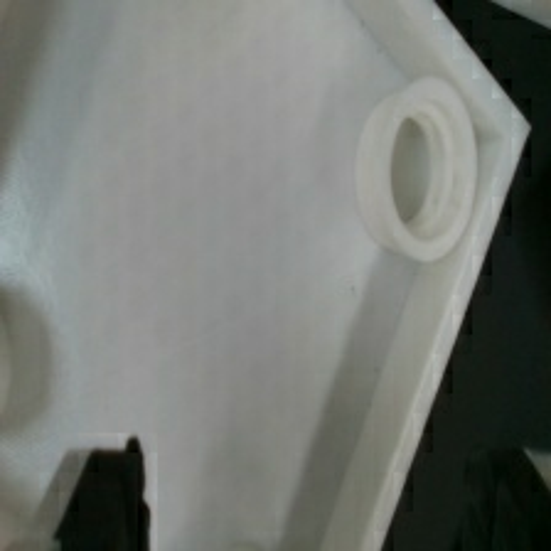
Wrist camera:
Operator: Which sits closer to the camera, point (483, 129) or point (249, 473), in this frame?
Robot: Pretty sure it's point (483, 129).
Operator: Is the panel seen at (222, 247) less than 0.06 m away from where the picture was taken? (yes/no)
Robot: No.
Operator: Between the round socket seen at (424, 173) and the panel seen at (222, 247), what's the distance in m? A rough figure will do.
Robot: Best guess: 0.08 m.
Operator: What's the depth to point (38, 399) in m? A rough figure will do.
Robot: Roughly 0.14 m from the viewpoint.
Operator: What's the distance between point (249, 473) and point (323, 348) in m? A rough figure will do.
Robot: They're about 0.04 m apart.
